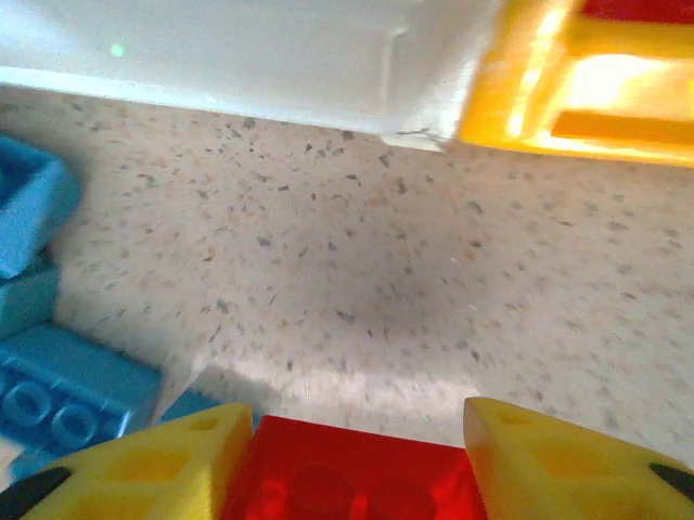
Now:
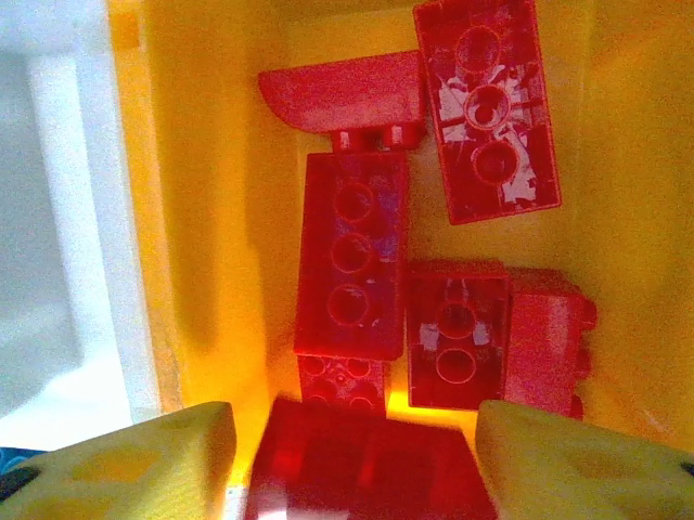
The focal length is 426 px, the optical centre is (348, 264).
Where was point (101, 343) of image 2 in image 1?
out of view
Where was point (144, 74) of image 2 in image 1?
out of view
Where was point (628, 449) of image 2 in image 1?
on the gripper
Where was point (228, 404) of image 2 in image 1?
on the gripper
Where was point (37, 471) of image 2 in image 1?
on the gripper
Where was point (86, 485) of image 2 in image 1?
on the gripper
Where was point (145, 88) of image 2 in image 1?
out of view
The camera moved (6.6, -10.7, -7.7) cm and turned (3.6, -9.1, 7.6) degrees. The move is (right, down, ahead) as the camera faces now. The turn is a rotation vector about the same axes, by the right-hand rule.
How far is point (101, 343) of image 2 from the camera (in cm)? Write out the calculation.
In image 1: out of view, so can't triangulate
Depth ≈ 20.7 cm
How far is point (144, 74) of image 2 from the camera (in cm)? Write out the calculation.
In image 1: out of view, so can't triangulate
Depth ≈ 8.6 cm
